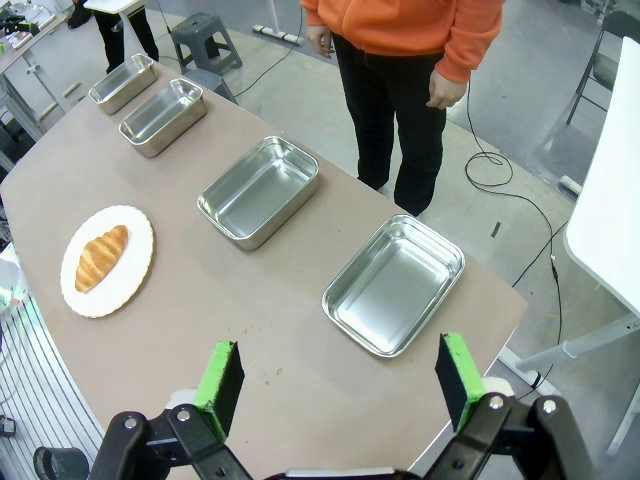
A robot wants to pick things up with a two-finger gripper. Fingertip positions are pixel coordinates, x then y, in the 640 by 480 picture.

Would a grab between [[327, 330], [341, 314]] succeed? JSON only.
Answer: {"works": true}

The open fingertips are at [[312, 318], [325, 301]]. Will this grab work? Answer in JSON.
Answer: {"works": false, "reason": "finger_hits_object"}

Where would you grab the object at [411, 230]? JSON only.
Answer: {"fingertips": [[429, 294], [448, 307]]}

